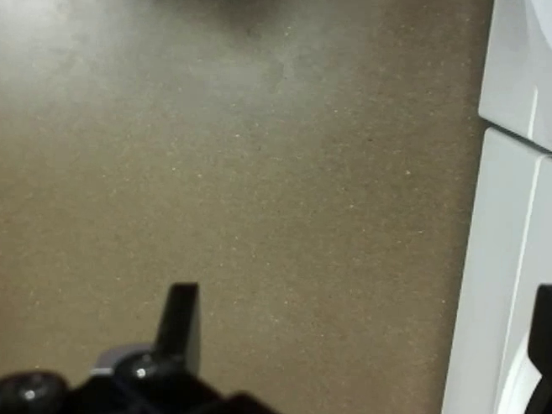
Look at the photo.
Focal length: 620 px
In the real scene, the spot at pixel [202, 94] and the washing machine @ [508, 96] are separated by 45.0cm, point to point.
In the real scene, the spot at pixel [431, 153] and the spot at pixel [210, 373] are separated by 54.5cm, point to point.
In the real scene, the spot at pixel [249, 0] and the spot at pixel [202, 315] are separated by 52.9cm, point to point.
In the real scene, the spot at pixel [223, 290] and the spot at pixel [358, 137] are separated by 34.6cm, point to point.
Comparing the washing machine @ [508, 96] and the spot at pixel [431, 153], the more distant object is the spot at pixel [431, 153].
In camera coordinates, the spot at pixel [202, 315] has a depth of 108.0cm.
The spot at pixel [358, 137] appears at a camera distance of 98.2cm.
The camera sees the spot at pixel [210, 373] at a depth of 110.8cm.
